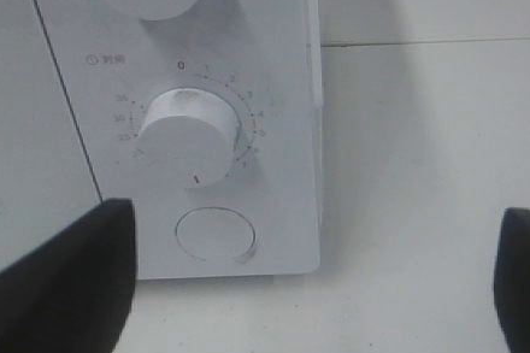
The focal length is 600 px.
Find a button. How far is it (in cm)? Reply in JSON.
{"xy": [216, 235], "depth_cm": 27.3}
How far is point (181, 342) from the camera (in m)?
0.280
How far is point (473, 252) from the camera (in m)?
0.319
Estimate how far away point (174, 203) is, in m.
0.262
